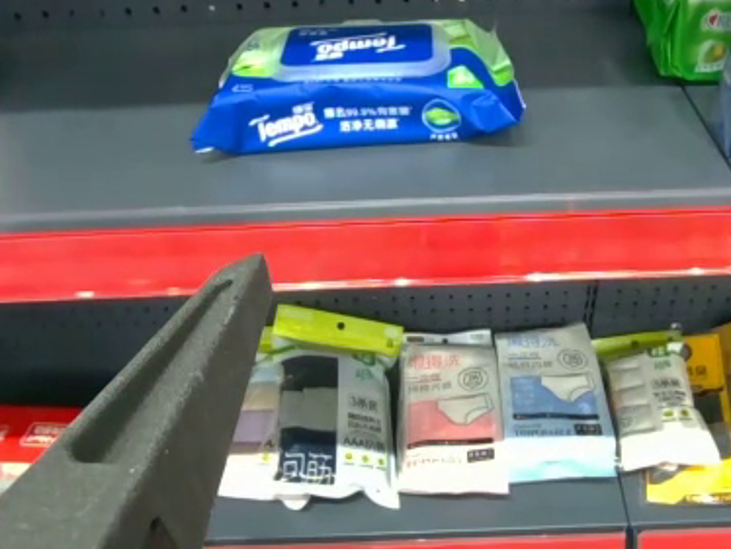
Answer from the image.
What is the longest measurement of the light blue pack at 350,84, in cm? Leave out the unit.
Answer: 18.1
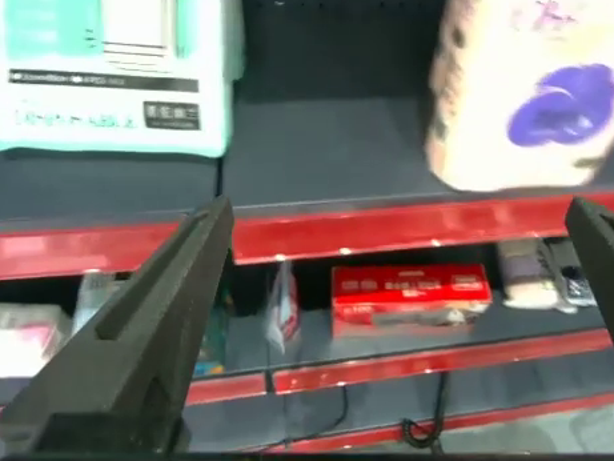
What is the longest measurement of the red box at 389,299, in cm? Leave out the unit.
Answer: 23.6
